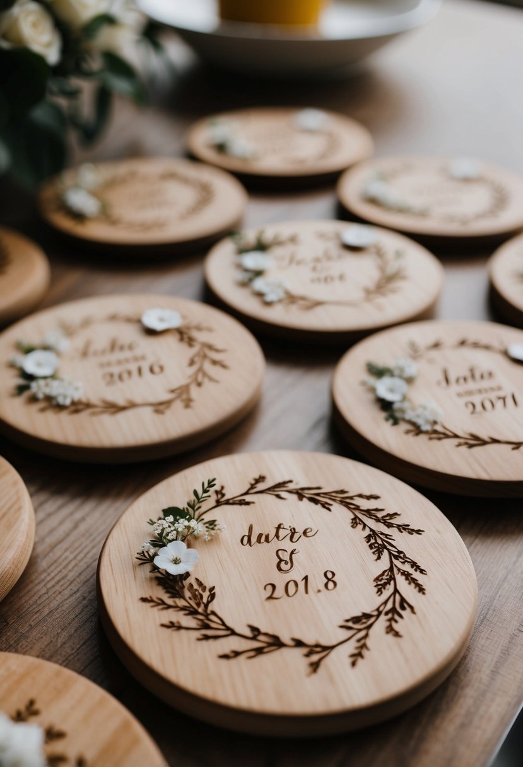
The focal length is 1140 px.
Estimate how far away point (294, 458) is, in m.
0.341
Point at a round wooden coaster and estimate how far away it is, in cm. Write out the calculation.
Position in the image: (291, 595)
Endpoints: (101, 595), (475, 595)
Size in the image = 475 − 101 = 374 px
Actual size ≈ 9.9 cm
Depth = focal length × actual size / size in the image = 1140 × 9.9 / 374 = 30.2 cm
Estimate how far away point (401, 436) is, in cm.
35.0
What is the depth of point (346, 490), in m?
0.331
